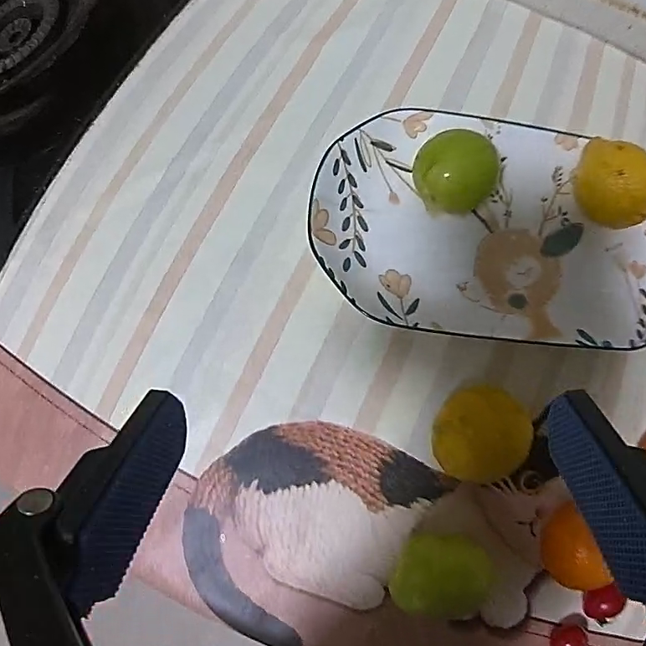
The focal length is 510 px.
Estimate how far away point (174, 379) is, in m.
0.311
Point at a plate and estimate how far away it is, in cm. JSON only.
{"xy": [520, 267], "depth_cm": 33.3}
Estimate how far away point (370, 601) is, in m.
0.264
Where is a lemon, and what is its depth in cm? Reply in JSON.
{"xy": [618, 180], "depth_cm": 29.5}
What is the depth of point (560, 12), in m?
0.412
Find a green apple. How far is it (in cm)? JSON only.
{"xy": [455, 169], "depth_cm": 30.6}
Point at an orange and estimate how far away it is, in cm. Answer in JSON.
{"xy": [571, 557], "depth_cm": 23.6}
